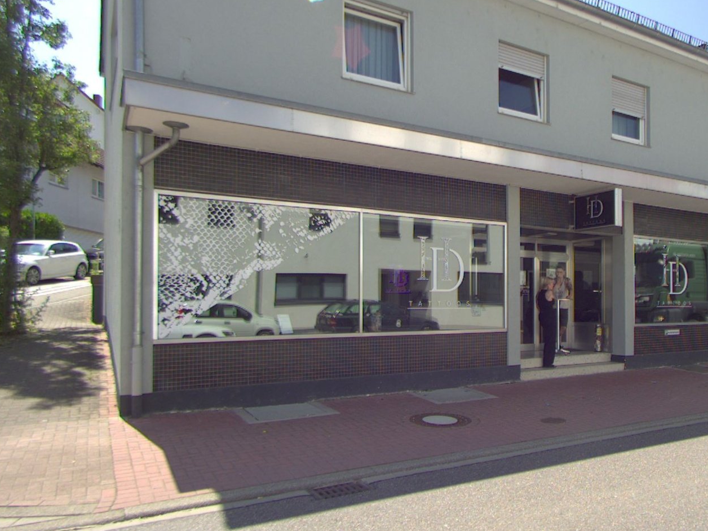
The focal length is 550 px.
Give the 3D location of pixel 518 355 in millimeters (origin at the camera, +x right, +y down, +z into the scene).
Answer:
(3111, 1630, 10096)

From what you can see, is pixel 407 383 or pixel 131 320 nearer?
pixel 131 320

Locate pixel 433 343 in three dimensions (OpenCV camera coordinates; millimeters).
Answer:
(1310, 1212, 8927)

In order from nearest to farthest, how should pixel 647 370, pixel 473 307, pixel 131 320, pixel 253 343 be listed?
pixel 131 320 → pixel 253 343 → pixel 473 307 → pixel 647 370

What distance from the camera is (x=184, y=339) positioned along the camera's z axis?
741 cm

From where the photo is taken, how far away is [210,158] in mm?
7721

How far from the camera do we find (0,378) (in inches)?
322

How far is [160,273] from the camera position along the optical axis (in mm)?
7362

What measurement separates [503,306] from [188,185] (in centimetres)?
542

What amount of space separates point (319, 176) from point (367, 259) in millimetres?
7180

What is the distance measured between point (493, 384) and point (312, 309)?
24.4 feet

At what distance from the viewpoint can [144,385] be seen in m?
7.20

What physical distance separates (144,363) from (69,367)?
236cm

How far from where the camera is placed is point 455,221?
9.38 meters

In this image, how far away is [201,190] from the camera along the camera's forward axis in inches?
298

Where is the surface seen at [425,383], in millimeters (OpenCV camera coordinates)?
(1162, 1837, 8841)

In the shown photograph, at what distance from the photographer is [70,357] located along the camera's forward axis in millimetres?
9373

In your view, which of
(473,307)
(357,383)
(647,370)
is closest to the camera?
(357,383)

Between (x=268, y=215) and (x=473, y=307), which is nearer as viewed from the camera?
(x=268, y=215)

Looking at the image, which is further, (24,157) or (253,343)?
(24,157)

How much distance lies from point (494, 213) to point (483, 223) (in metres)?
0.52

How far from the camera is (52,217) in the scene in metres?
25.7

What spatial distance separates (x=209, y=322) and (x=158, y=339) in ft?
24.0
